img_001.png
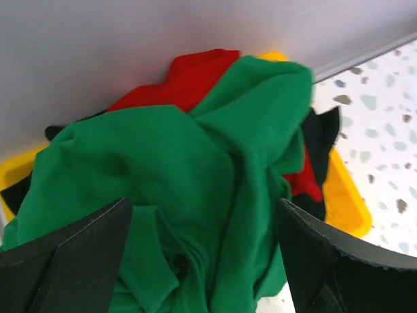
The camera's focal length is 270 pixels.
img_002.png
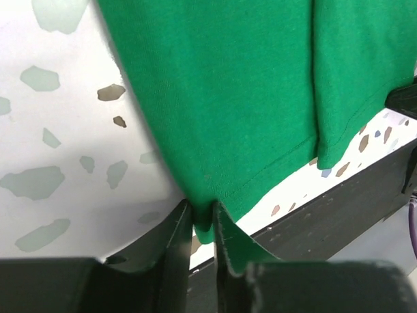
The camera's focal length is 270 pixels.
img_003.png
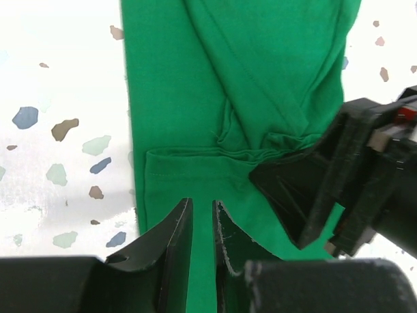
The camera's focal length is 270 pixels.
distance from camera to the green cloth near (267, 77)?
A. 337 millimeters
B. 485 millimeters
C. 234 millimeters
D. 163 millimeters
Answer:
C
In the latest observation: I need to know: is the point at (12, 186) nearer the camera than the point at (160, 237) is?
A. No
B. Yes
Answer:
A
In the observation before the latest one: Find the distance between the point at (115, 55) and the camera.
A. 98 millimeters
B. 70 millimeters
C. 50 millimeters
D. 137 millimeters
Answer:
A
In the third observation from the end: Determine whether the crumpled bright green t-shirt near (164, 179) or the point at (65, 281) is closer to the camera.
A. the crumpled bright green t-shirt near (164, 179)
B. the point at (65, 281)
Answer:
B
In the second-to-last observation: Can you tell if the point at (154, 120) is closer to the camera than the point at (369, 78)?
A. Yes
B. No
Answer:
A
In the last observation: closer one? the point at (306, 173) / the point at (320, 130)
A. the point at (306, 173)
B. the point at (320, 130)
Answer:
A
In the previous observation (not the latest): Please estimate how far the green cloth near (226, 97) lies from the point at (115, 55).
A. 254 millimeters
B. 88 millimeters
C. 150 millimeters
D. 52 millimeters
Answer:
D
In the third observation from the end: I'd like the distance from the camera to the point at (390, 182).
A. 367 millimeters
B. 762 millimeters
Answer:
A
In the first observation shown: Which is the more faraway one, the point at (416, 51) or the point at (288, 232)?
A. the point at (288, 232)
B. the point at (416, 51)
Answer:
B
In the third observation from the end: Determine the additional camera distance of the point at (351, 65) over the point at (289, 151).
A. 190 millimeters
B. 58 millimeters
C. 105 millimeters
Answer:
A
